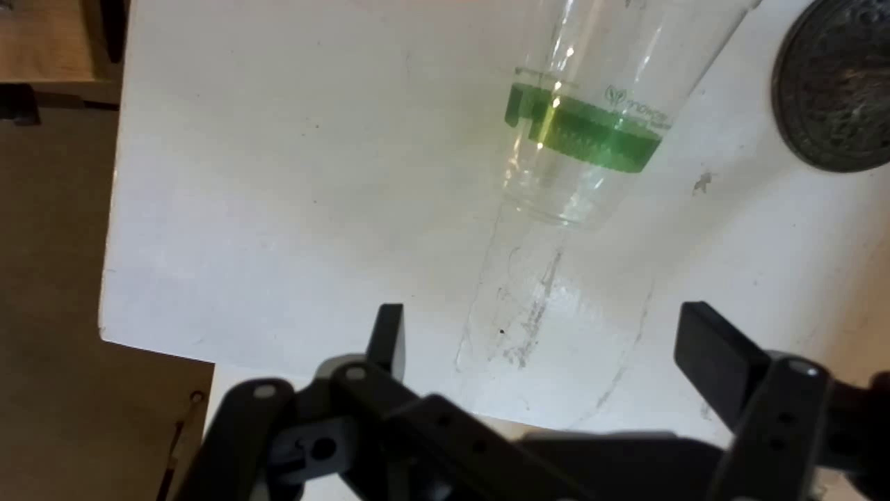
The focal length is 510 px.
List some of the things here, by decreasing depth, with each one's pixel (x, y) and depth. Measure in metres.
1. round dark metal trivet: [831, 79], 0.248 m
2. clear plastic cup: [598, 86], 0.246 m

